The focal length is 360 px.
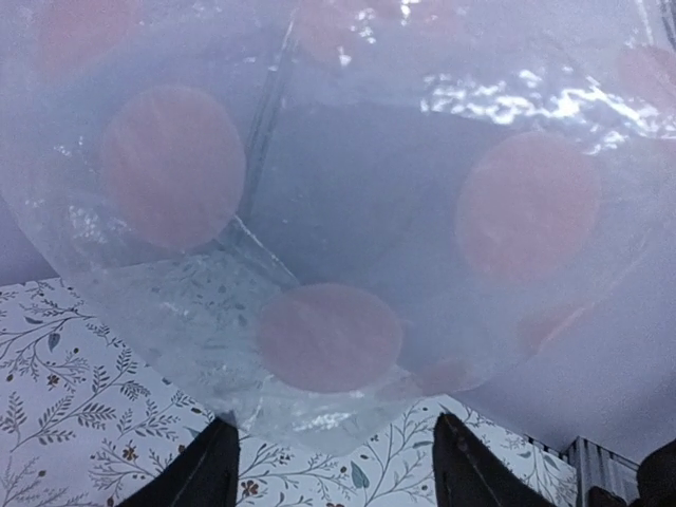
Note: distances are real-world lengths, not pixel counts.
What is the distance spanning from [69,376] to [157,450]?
12.2 centimetres

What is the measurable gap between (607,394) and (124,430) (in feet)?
2.029

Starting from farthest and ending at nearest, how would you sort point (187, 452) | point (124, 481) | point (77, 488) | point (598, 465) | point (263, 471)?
point (598, 465) > point (263, 471) > point (124, 481) > point (77, 488) > point (187, 452)

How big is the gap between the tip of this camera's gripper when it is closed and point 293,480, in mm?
240

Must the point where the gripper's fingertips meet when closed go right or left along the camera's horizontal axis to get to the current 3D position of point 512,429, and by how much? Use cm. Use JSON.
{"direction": "right", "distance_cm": 26.1}

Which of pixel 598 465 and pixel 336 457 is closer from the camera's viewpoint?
pixel 336 457

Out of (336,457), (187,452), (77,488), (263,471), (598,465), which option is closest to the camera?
(187,452)

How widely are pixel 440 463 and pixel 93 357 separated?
367mm

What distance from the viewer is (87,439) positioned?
0.226 metres

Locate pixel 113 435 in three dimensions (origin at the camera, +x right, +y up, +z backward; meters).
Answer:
(-0.192, -0.162, -0.243)

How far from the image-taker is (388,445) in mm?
350

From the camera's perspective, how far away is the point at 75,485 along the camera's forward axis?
0.184m

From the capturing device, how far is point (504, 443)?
0.393 metres

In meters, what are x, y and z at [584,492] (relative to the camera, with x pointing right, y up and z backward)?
(0.327, -0.319, -0.317)

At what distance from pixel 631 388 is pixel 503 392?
0.209 m

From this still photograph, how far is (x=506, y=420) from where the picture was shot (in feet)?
1.498

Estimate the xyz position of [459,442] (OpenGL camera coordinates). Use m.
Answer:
(0.031, -0.048, -0.077)

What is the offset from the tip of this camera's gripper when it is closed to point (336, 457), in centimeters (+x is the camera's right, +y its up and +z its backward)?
(0.1, -15.2, -21.9)

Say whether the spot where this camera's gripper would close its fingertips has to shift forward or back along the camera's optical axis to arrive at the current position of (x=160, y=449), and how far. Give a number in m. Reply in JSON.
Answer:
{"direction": "forward", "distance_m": 0.159}

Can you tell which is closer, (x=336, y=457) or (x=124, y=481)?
(x=124, y=481)

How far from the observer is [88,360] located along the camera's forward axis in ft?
0.995

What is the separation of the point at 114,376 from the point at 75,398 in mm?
52

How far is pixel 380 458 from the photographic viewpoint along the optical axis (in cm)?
32.7

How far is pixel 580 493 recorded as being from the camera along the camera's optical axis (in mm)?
316

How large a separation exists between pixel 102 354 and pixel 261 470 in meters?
0.208

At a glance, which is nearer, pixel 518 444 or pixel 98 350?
pixel 98 350

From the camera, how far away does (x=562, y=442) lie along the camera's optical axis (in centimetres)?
44.2
